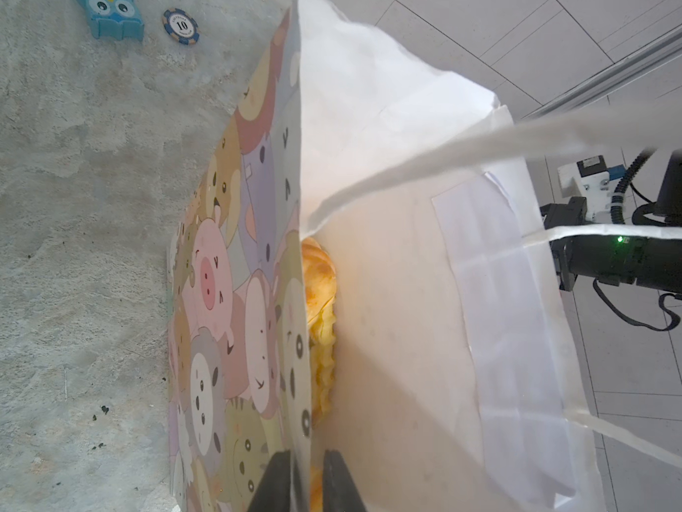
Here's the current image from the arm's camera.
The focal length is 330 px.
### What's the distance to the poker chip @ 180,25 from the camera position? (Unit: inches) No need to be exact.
14 inches

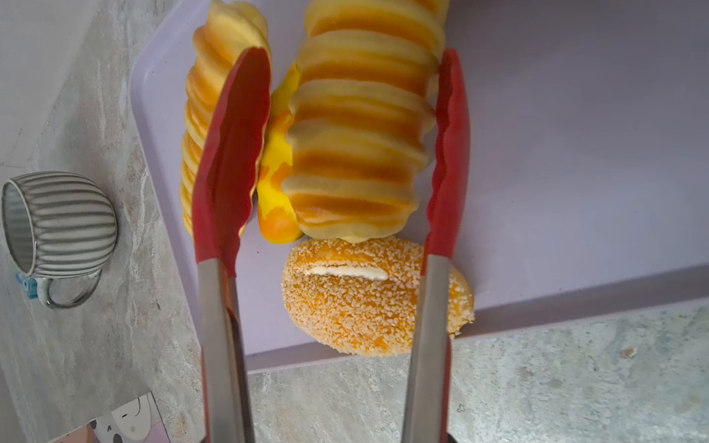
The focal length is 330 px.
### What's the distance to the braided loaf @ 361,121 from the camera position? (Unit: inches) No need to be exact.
6 inches

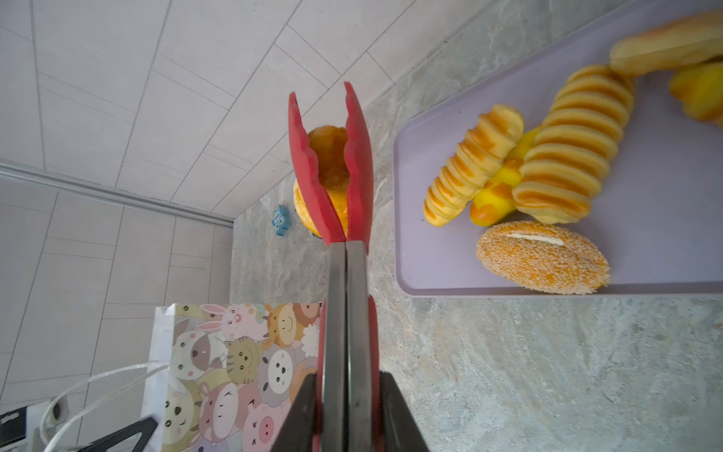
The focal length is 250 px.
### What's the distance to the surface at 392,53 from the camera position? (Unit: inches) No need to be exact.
18 inches

